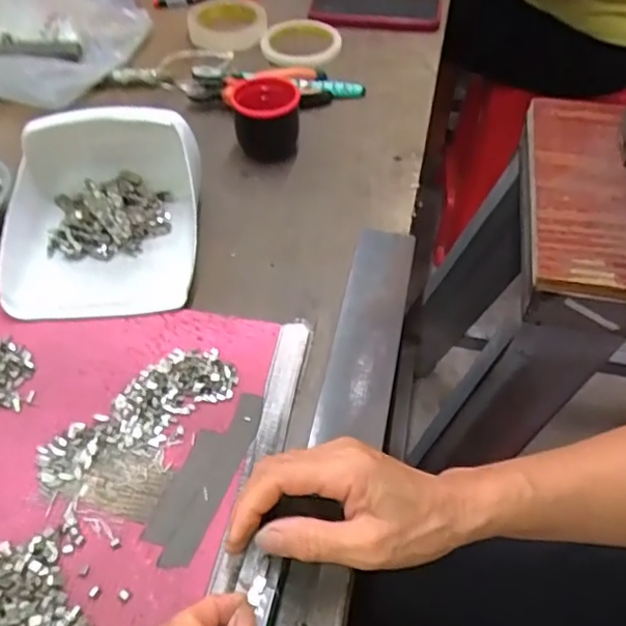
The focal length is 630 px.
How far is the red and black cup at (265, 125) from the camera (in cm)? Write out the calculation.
Opposite edges: (268, 77), (268, 163)
Real size ≈ 8.6 cm
Size in the image = 163 − 77 = 86 px
Distance from the camera = focal length × real size / size in the image = 630 × 8.6 / 86 = 63.0 cm
